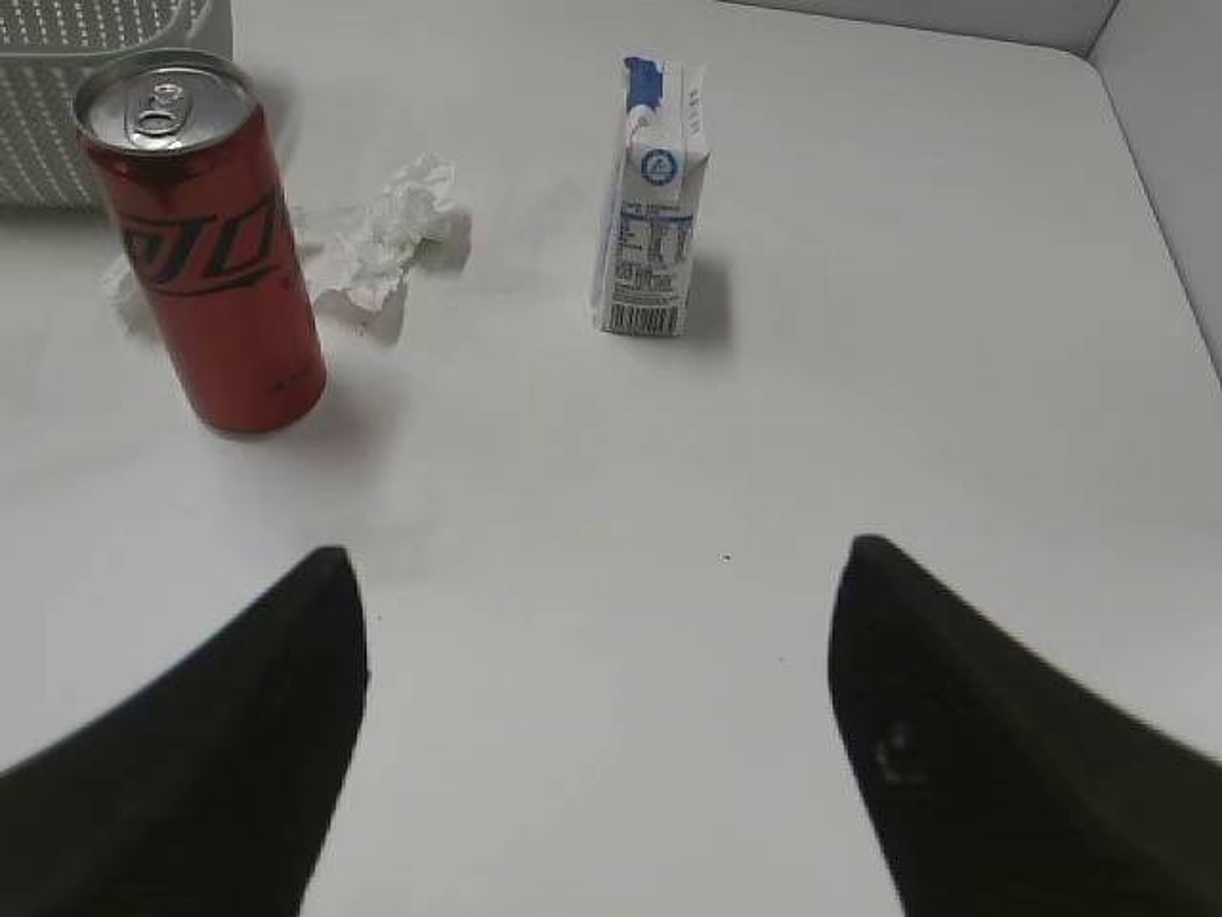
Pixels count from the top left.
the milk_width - 3.5 centimetres.
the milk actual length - 11.5 centimetres.
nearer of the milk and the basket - The milk.
